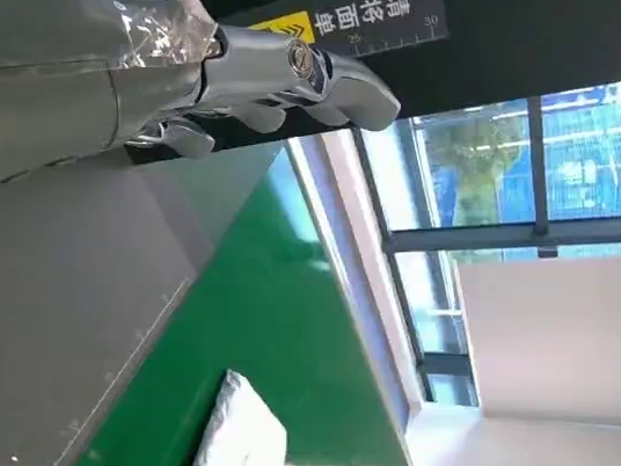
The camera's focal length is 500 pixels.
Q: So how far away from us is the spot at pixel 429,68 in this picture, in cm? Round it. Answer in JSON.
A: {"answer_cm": 31}
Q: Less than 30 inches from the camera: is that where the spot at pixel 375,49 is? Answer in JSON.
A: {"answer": true}
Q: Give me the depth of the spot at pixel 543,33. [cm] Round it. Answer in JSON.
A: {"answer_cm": 28}
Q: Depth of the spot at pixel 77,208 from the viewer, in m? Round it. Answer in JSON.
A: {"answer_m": 0.40}
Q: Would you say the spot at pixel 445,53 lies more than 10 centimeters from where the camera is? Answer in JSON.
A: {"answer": true}
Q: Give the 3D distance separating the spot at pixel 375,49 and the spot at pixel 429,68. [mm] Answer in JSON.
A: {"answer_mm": 35}
